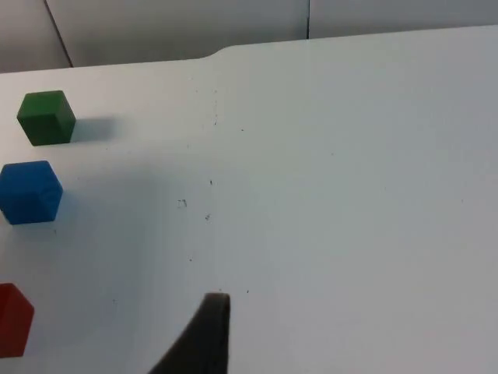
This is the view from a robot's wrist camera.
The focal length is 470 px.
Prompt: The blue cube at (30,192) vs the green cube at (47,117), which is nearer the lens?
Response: The blue cube.

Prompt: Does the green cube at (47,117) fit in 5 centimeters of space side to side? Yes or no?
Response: No.

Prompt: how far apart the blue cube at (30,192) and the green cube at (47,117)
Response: 13.5 centimeters.

